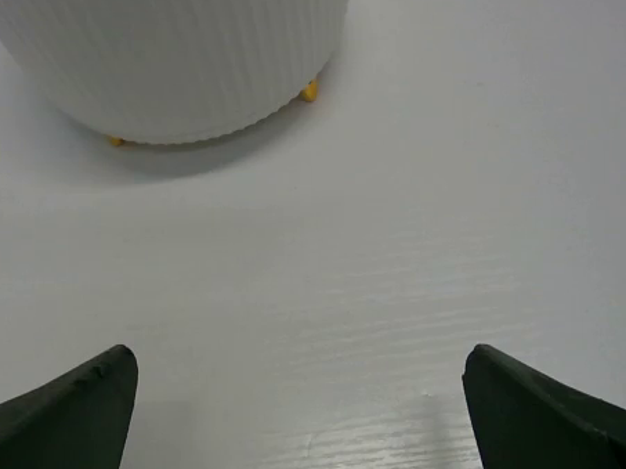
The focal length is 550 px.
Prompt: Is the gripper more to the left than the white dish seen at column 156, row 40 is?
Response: No

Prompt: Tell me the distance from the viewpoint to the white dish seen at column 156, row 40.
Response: 0.177 meters

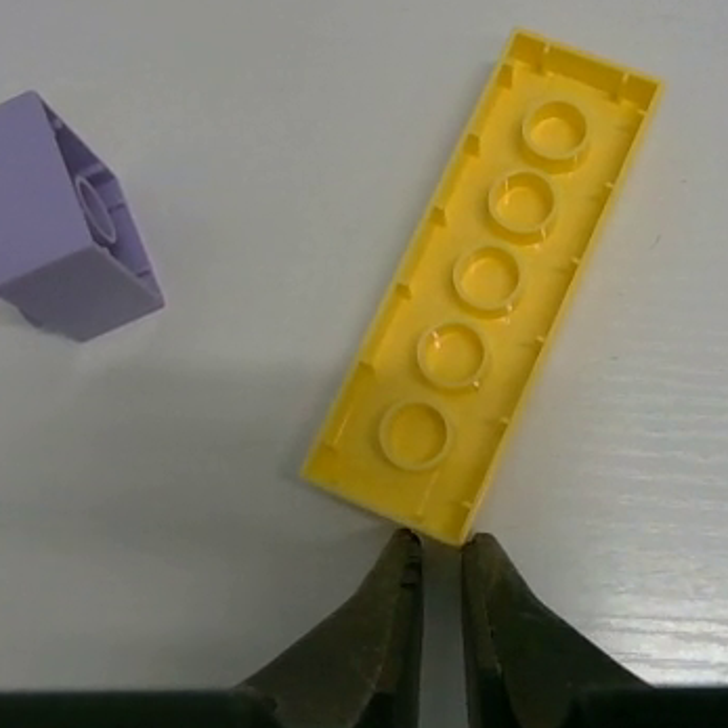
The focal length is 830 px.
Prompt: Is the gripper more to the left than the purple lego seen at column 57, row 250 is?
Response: No

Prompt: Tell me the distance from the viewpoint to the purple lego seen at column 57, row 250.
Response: 0.133 meters

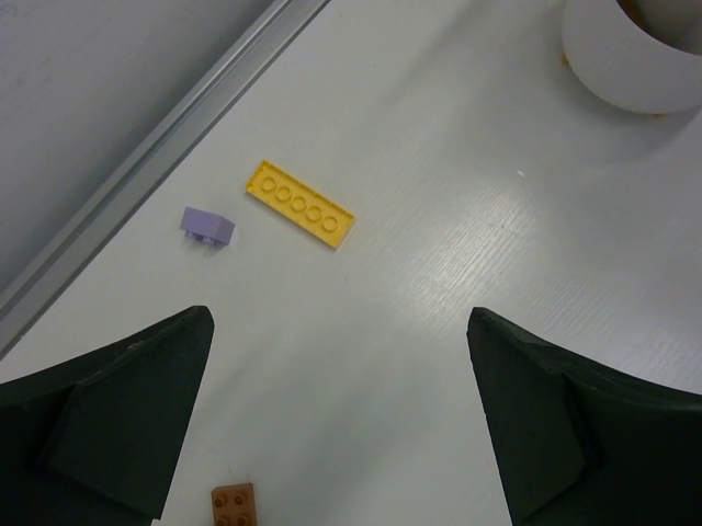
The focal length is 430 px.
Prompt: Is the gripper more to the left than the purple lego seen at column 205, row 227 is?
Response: No

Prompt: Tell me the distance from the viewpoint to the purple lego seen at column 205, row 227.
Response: 0.341 meters

